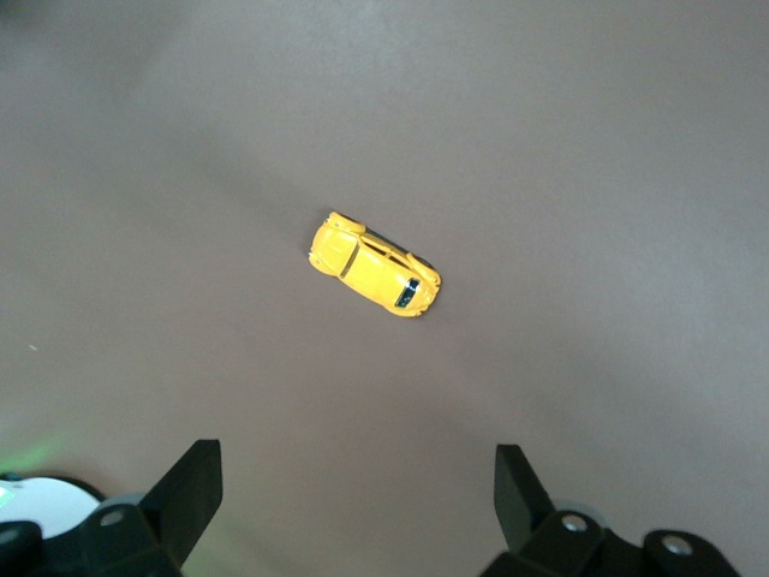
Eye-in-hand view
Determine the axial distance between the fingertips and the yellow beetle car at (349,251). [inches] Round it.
Roughly 8 in.
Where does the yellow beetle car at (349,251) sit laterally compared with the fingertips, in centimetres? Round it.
Something like 2 cm to the left.
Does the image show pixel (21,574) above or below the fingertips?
Pixel (21,574) appears below the fingertips in the image.
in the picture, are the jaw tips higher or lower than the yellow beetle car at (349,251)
In the picture, the jaw tips appear lower than the yellow beetle car at (349,251).
